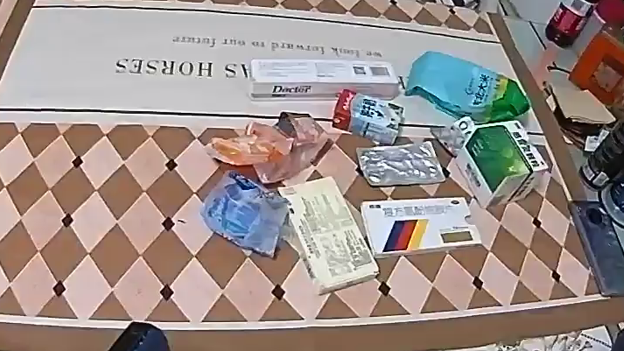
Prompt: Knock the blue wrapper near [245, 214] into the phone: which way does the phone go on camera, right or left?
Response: right

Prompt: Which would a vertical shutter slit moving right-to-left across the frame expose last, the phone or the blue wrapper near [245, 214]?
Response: the blue wrapper

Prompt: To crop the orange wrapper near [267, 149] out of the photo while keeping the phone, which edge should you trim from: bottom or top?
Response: top

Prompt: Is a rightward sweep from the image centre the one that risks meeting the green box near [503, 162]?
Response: yes

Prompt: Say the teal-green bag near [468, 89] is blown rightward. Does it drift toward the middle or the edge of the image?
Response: the edge

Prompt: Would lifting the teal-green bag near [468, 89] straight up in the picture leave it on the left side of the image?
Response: no

